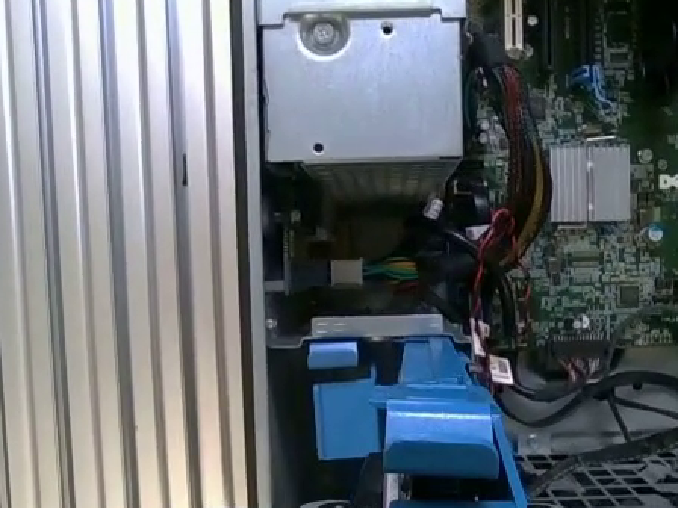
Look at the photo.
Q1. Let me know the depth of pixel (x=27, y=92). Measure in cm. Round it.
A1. 37 centimetres

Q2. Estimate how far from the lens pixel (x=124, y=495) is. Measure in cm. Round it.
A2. 36 centimetres

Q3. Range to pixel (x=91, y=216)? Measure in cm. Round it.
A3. 36 centimetres

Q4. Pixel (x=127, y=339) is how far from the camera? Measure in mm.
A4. 361 millimetres

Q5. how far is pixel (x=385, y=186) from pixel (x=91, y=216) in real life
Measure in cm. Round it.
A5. 20 centimetres

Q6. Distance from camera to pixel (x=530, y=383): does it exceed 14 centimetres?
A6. yep

